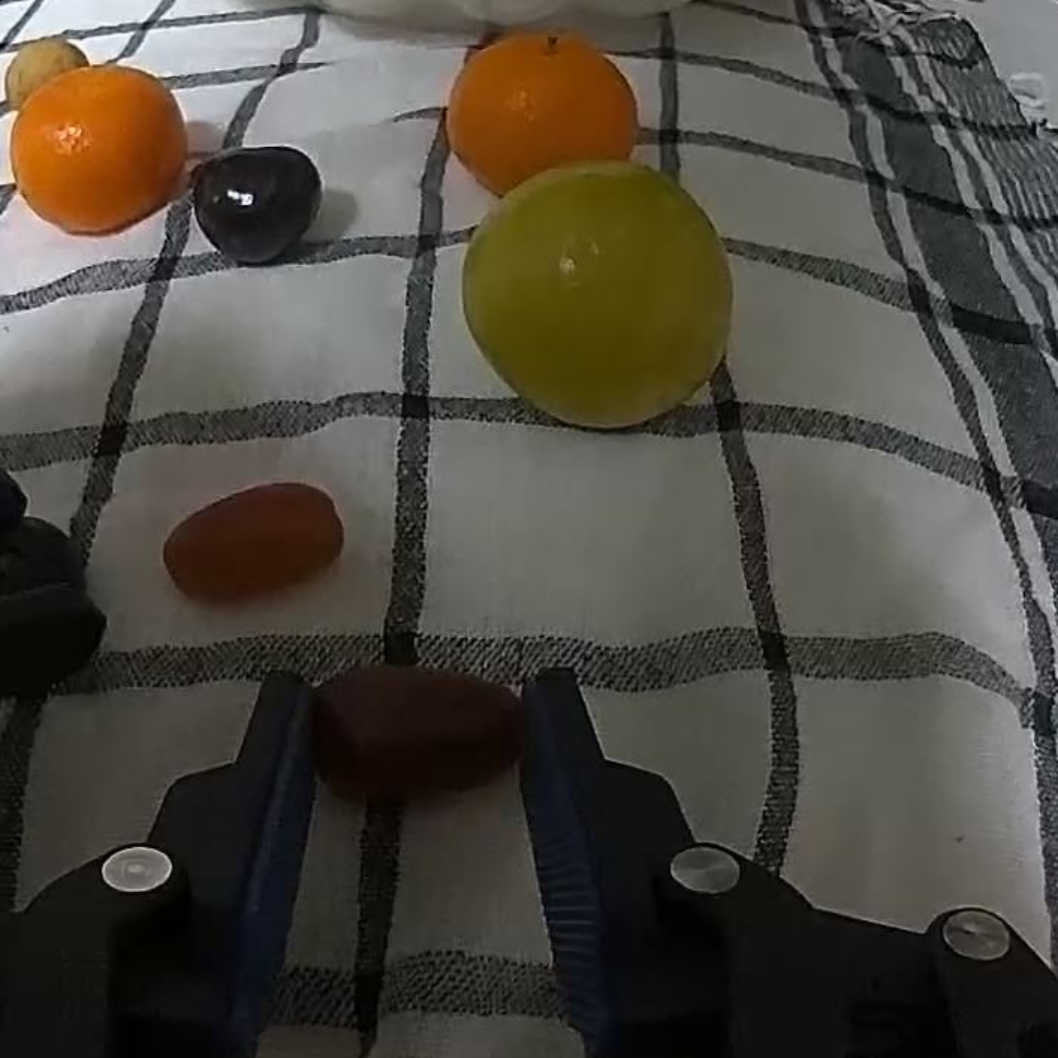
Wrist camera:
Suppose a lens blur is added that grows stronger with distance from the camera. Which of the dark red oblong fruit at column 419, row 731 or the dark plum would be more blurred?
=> the dark plum
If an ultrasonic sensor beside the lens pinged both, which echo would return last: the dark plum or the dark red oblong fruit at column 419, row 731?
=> the dark plum
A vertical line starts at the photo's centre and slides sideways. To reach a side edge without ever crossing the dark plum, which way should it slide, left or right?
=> right
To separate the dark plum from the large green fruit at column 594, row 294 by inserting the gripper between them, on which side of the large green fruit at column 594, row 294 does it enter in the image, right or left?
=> left
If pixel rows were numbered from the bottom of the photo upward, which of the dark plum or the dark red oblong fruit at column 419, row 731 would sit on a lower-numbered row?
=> the dark red oblong fruit
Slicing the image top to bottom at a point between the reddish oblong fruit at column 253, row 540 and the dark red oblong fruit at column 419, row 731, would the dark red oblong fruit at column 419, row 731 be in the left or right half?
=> right
